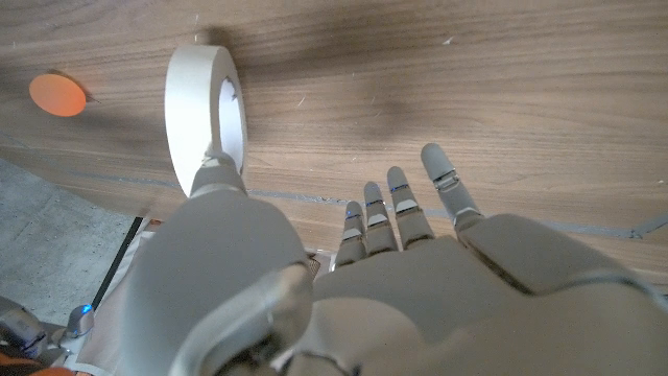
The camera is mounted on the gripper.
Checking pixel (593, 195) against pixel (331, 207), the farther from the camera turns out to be pixel (331, 207).
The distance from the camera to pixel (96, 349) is 656 mm.
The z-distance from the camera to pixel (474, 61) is 160 mm.
